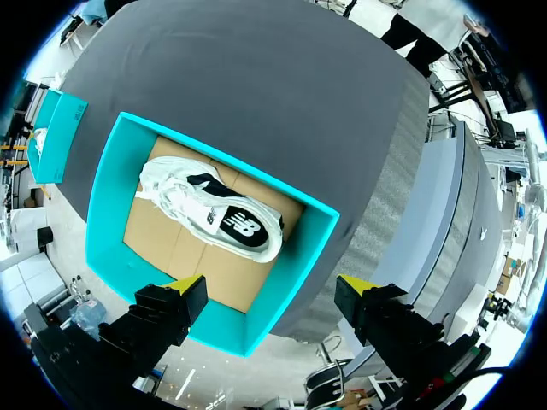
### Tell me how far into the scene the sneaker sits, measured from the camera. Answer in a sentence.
The range from the camera to the sneaker is 0.248 m.

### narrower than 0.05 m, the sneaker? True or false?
false

